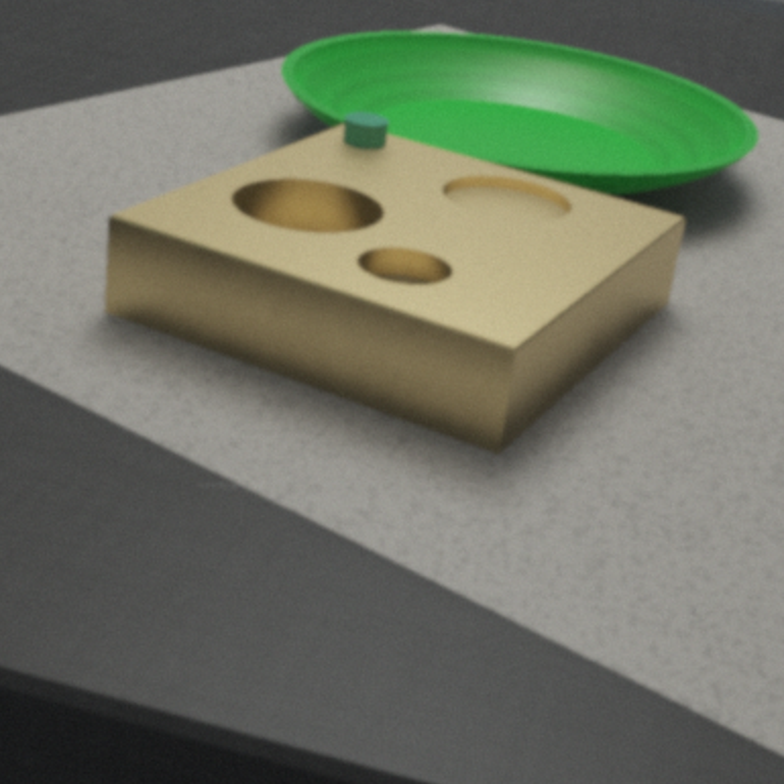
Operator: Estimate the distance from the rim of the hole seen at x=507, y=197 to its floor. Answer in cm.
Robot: 0.3
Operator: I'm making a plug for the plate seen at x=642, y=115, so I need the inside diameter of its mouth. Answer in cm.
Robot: 14.8
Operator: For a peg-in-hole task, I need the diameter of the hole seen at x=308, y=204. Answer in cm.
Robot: 3.6
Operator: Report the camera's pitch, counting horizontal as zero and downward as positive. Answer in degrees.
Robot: 27
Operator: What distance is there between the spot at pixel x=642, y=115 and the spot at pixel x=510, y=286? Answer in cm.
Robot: 22.0
